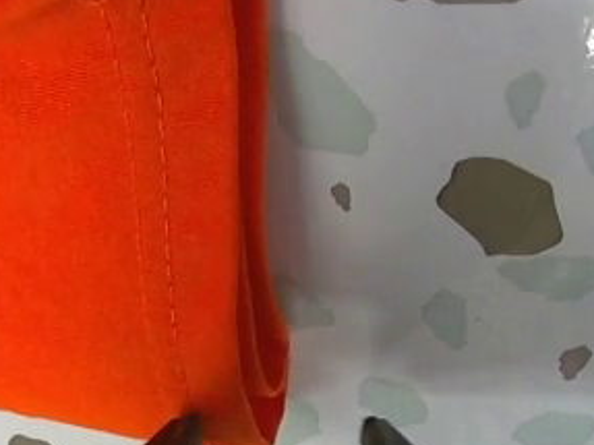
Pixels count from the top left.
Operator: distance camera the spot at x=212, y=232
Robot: 12.6 centimeters
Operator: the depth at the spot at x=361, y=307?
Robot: 14.6 centimeters
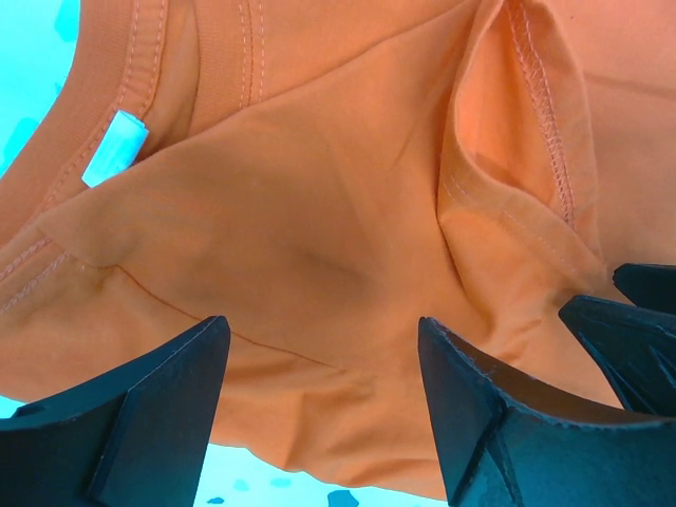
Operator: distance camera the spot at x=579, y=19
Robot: 16.2 centimeters
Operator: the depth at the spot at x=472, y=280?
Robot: 18.3 centimeters
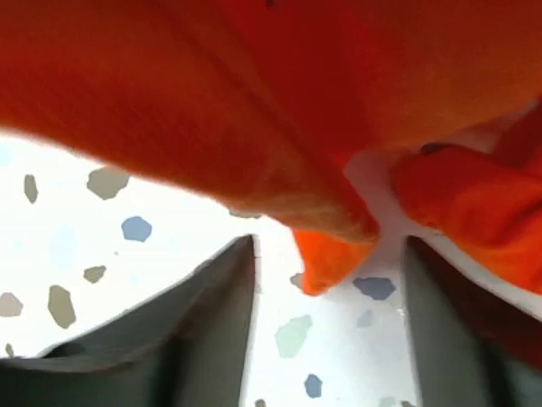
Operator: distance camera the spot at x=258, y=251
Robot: 22.5 centimeters
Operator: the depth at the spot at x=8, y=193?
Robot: 27.7 centimeters
